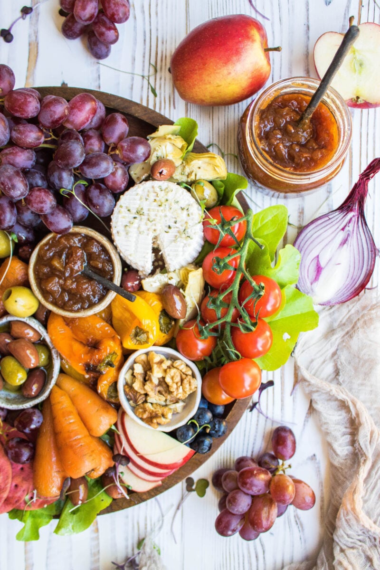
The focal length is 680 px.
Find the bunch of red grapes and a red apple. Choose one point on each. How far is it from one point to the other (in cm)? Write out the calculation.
Bunch of red grapes: pixel (260, 489), depth ~ 54.6 cm
Red apple: pixel (222, 61), depth ~ 51.4 cm
Offset across the image ~ 33.3 cm
Depth offset = 54.6 - 51.4 = 3.2 cm
Total distance = sqrt(offset across the image**2 + depth offset**2) = sqrt(33.3**2 + 3.2**2) = 33.5 cm
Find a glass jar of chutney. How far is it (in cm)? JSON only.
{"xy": [292, 140], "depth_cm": 50.6}
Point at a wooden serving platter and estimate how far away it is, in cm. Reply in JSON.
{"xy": [145, 128], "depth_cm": 53.8}
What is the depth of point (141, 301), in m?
0.510
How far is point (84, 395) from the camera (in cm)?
52.2
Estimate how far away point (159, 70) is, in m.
0.566
